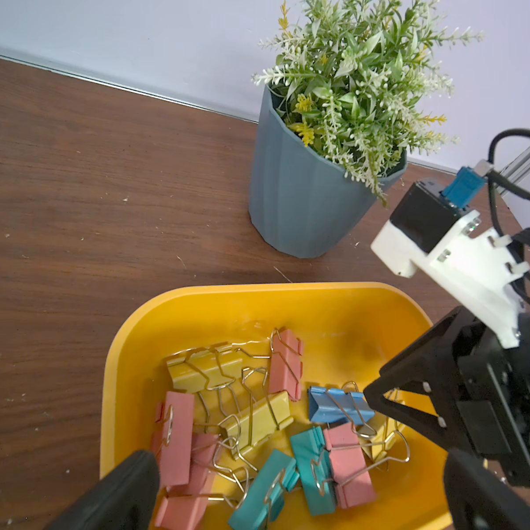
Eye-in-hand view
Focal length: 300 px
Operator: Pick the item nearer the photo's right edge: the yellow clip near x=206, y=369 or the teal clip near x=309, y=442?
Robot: the teal clip
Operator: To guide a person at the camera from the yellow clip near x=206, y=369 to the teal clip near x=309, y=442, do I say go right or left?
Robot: right
